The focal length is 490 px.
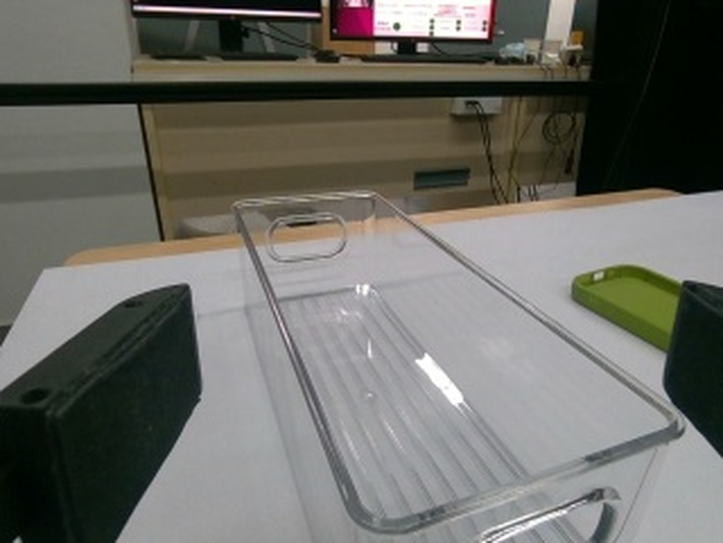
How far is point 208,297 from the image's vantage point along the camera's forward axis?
1.186 ft

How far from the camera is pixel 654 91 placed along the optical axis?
1.364 m

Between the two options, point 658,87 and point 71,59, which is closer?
point 71,59

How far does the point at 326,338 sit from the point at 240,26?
1.744m

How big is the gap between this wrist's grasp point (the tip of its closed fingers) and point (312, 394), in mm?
51

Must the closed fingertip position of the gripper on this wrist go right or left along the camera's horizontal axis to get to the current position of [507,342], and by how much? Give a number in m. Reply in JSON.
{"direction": "right", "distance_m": 0.050}

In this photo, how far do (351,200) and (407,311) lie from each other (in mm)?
87

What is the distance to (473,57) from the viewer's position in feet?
5.954

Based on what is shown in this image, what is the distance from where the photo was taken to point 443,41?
181.2 cm

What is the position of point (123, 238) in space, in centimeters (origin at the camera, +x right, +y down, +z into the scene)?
(-66.2, -9.1, 138.2)

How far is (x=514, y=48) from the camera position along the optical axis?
1844mm

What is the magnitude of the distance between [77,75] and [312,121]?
1.988ft

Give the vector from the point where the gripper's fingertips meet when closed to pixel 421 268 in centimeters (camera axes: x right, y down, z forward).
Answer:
(2.1, -0.9, 17.0)

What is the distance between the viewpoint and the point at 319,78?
1.393 m

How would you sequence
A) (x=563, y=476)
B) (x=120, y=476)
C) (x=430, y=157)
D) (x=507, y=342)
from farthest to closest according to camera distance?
1. (x=430, y=157)
2. (x=507, y=342)
3. (x=563, y=476)
4. (x=120, y=476)

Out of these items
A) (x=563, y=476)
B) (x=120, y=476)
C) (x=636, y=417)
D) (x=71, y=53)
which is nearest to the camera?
(x=120, y=476)

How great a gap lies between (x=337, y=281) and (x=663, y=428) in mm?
253

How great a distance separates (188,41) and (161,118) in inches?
30.79

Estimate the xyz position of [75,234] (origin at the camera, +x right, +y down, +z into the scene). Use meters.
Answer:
(-0.766, -0.100, 1.335)

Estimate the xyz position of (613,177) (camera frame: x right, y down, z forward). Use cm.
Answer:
(76.7, -28.6, 146.1)

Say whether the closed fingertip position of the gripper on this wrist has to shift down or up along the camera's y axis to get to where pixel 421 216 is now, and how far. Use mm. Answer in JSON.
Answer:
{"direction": "up", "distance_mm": 76}

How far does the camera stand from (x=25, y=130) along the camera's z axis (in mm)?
1211

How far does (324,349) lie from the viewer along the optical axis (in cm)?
29.9

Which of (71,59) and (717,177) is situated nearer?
(71,59)

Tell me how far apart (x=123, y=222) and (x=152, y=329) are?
1.439 m

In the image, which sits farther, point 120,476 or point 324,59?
point 324,59

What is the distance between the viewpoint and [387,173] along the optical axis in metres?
1.622
